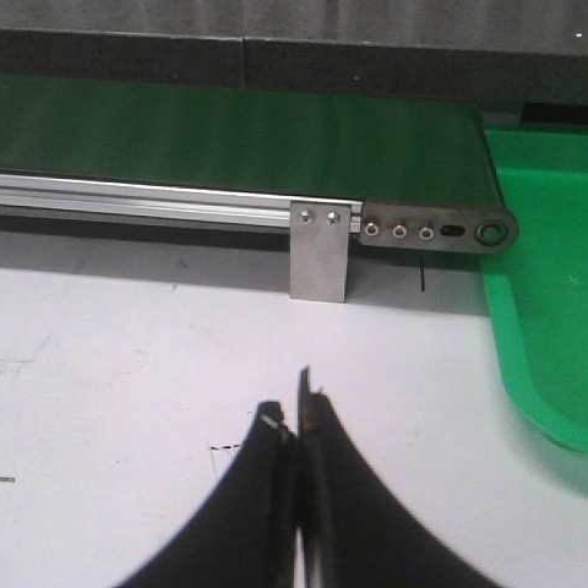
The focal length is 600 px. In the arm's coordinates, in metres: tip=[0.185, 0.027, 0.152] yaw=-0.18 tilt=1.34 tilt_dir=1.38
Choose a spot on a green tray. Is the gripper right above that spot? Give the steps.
Green tray: pixel (581, 320)
Going straight down, the gripper lands: below the picture
Error right in the picture ≈ 0.167 m
Error up in the picture ≈ 0.199 m
Picture right, in the arm's axes = (cos(yaw), sin(yaw)) = (cos(-0.18), sin(-0.18)) = (0.984, -0.179)
Picture up, in the arm's axes = (-sin(yaw), cos(yaw)) = (0.179, 0.984)
Move = error right · picture right + error up · picture up = 0.167 · (0.984, -0.179) + 0.199 · (0.179, 0.984) = (0.200, 0.166) m
Goal = tip + move = (0.185, 0.027) + (0.200, 0.166) = (0.385, 0.193) m
Distance to move = √(0.200² + 0.166²) = 0.260 m
Lined up (within 0.02 m)? 0.260 ≥ 0.02, so no
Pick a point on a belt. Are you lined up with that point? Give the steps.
Belt: pixel (202, 135)
Going straight down, the gripper lands: below the picture
Error right in the picture ≈ -0.055 m
Error up in the picture ≈ 0.295 m
Picture right, in the arm's axes = (cos(yaw), sin(yaw)) = (cos(-0.18), sin(-0.18)) = (0.984, -0.179)
Picture up, in the arm's axes = (-sin(yaw), cos(yaw)) = (0.179, 0.984)
Move = error right · picture right + error up · picture up = -0.055 · (0.984, -0.179) + 0.295 · (0.179, 0.984) = (-0.001, 0.300) m
Goal = tip + move = (0.185, 0.027) + (-0.001, 0.300) = (0.184, 0.327) m
Distance to move = √((-0.001)² + 0.300²) = 0.300 m
Lined up (within 0.02 m)? 0.300 ≥ 0.02, so no
